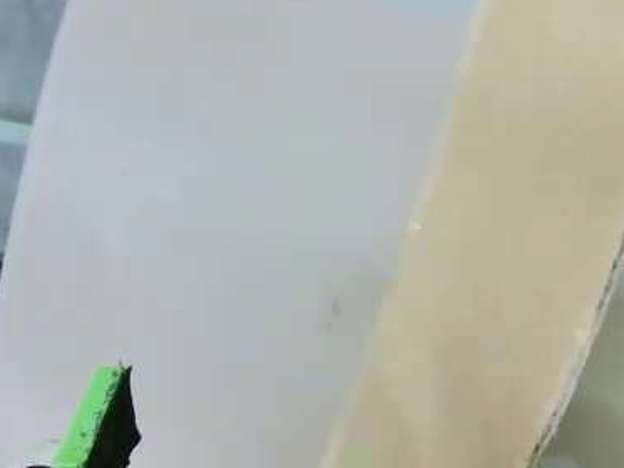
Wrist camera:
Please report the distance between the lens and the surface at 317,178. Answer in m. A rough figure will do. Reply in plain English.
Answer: The camera sees the surface at 317,178 at a depth of 0.34 metres.
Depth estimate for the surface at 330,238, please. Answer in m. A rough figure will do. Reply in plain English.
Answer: The distance between the lens and the surface at 330,238 is 0.34 metres.
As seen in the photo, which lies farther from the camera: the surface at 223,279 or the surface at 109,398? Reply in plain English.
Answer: Ranking the surface at 223,279 and the surface at 109,398 by depth, the farther comes out as the surface at 223,279.
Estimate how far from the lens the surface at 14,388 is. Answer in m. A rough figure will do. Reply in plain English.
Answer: Measured from the camera, the surface at 14,388 is 0.48 metres away.
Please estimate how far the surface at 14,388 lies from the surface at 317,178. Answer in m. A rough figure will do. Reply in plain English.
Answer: As the crow flies, the surface at 14,388 to the surface at 317,178 is 0.34 metres.
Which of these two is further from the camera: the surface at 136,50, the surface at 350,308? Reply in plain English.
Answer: Of the surface at 136,50 and the surface at 350,308, the one with the larger depth is the surface at 136,50.
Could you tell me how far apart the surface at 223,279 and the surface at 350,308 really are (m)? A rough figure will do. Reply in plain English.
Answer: Measured in 3D, the distance from the surface at 223,279 to the surface at 350,308 is 0.09 metres.
